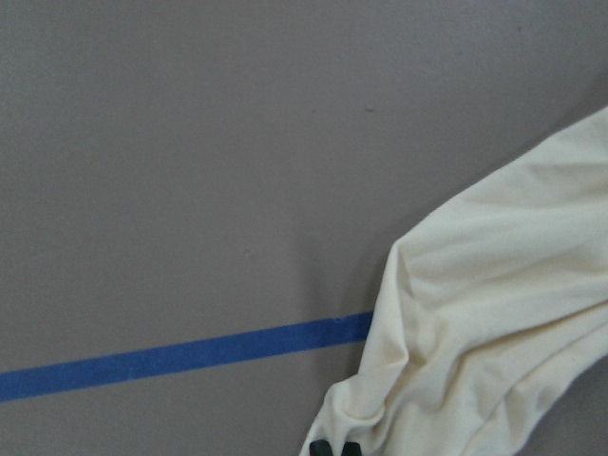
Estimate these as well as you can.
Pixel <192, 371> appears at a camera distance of 15.7 centimetres.
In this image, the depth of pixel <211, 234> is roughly 16.2 centimetres.
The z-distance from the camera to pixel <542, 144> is 16.5 centimetres.
